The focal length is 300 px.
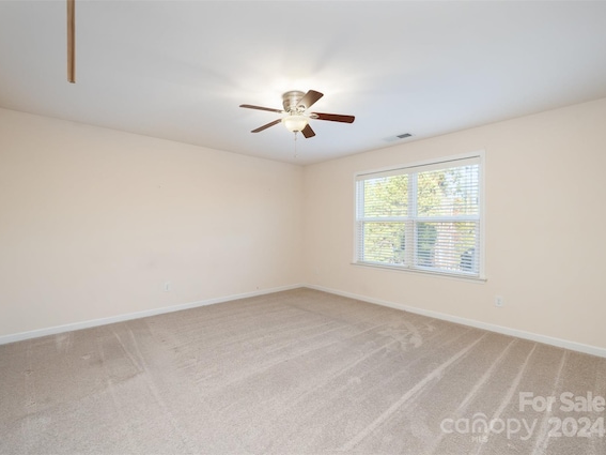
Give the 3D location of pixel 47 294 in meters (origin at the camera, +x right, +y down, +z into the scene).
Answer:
(-2.96, 0.78, 3.29)

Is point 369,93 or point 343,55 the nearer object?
point 343,55

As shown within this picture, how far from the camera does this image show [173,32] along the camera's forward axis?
191cm

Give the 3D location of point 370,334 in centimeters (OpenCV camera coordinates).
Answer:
(78, 125, 354)

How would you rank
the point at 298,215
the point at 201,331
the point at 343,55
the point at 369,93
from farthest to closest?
the point at 298,215
the point at 201,331
the point at 369,93
the point at 343,55

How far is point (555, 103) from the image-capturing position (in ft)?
10.4

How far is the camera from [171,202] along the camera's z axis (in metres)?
4.31

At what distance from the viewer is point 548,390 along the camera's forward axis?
7.98ft

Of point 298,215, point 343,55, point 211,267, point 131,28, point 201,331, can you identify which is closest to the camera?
point 131,28

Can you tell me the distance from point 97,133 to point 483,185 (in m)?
4.87

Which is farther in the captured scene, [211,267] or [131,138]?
[211,267]

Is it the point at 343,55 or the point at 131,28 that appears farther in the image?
the point at 343,55

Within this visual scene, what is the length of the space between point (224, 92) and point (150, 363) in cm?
260

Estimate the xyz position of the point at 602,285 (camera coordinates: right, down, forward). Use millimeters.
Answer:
(2927, 567, 3098)

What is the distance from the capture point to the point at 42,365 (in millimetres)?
2567

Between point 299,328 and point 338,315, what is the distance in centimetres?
77

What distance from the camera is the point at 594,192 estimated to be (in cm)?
312

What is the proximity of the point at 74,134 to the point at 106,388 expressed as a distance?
293 cm

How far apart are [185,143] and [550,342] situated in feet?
17.1

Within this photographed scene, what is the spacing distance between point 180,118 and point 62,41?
1452 mm

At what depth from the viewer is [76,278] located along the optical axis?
3491 millimetres

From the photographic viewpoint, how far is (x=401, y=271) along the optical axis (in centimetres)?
464

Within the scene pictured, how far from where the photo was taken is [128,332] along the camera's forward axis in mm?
3427
